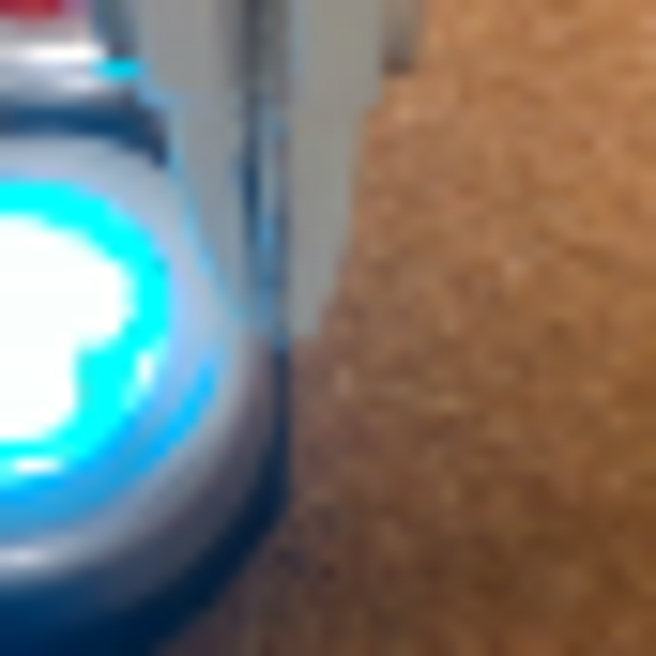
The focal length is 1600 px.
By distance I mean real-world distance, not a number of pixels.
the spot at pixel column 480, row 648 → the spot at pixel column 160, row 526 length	51 mm
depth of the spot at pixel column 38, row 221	213 mm
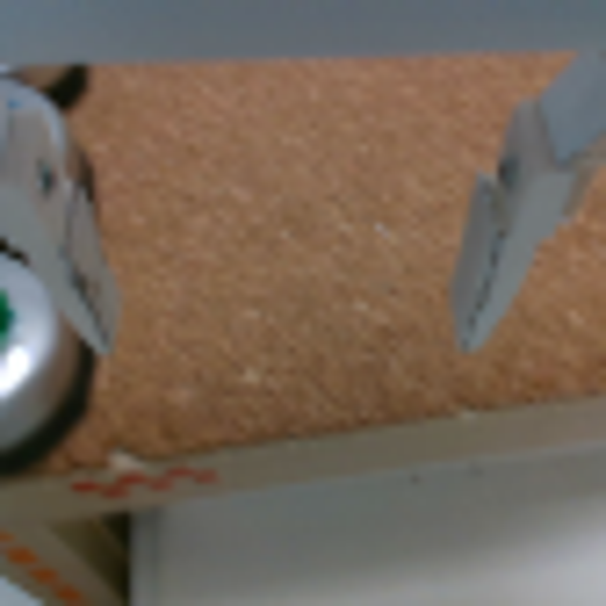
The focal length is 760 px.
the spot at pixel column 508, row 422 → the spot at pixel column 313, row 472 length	70 mm
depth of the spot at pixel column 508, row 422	261 mm
